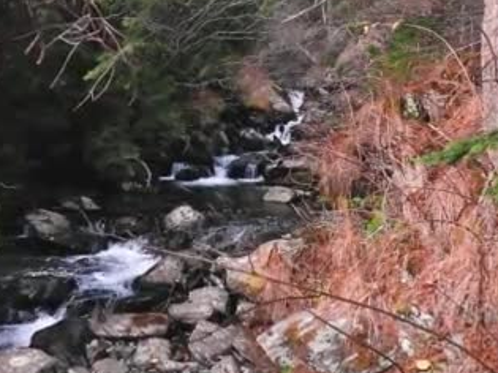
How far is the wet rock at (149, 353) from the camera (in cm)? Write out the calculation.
Opposite edges: (132, 354), (171, 354)
True span: about 35.6 cm
Span in the image = 171 - 132 = 39 px
Focal length: about 630 px
Distance from the camera = focal length * true span / span in the image = 630 * 35.6 / 39 = 575.1 cm
